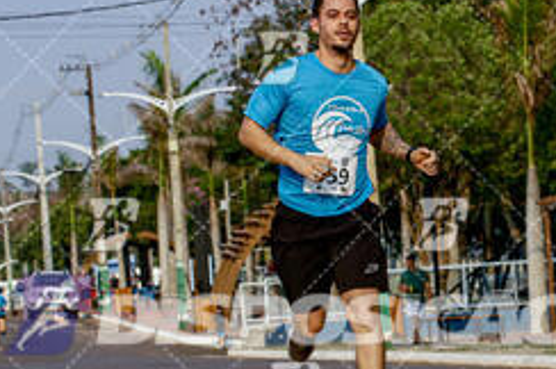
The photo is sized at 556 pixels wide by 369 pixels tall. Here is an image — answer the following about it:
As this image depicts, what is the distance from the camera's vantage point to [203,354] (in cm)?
2794

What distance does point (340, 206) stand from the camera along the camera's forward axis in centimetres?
823

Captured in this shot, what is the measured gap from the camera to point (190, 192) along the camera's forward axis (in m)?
69.6

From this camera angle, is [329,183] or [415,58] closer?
[329,183]

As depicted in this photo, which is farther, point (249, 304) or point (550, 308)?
point (249, 304)

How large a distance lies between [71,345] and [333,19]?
26856mm

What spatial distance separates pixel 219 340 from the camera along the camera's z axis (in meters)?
32.9

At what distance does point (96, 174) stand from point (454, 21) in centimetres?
2158

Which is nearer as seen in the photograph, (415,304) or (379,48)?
(415,304)

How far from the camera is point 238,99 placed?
52.3 metres

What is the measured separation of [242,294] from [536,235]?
22.3 ft

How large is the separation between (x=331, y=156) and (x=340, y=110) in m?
0.24

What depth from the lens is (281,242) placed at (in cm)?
829

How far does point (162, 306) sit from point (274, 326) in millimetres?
21694

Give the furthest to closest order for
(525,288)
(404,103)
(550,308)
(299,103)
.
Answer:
(404,103) > (525,288) > (550,308) > (299,103)

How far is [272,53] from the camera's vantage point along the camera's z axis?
30.6 metres

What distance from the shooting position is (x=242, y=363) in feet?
74.8

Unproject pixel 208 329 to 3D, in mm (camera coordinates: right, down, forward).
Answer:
(-1761, 3665, 39977)

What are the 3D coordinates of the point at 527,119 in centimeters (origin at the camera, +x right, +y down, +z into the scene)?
(460, -120, 2917)

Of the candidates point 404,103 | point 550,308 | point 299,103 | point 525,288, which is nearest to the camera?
point 299,103

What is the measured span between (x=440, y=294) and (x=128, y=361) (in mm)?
9593

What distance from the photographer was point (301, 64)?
8092 mm

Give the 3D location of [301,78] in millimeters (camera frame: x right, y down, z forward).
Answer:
(121, -534, 8022)
